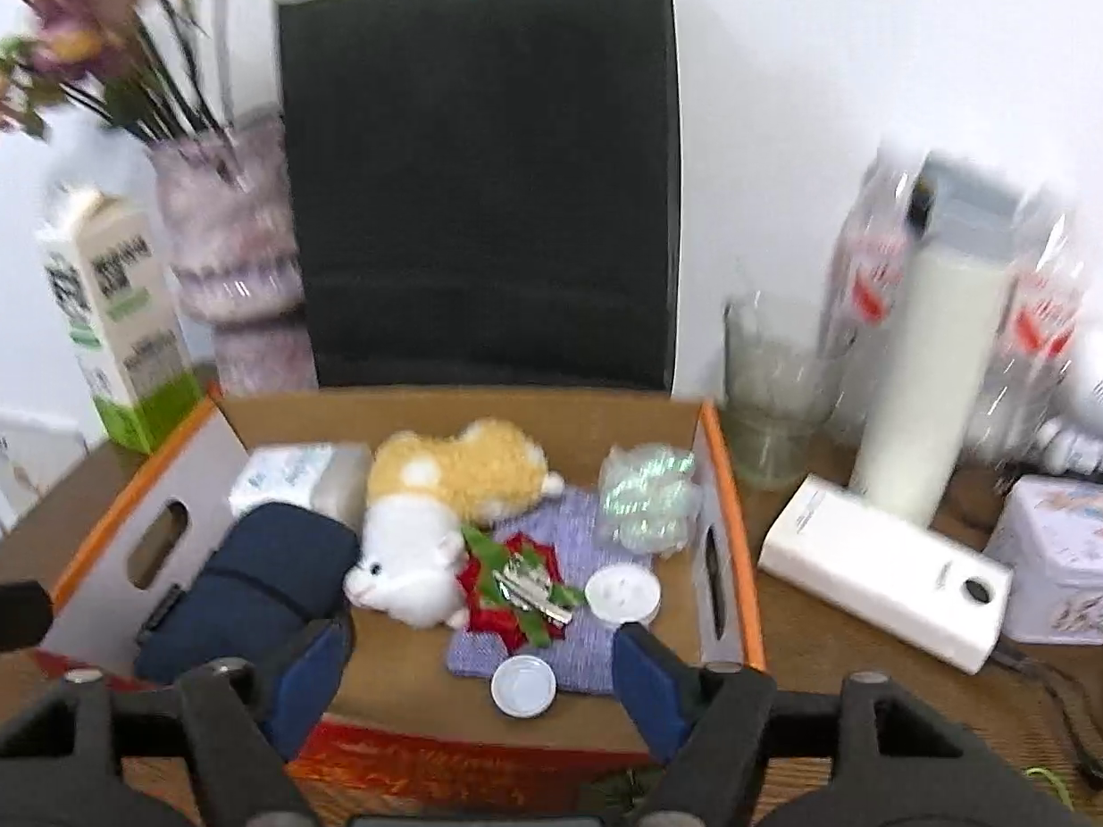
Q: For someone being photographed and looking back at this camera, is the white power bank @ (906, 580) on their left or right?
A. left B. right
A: A. left
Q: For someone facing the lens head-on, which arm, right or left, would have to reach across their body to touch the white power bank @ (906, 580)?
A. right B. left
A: A. right
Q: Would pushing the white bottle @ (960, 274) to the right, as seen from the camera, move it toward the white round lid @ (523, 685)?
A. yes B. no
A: B. no
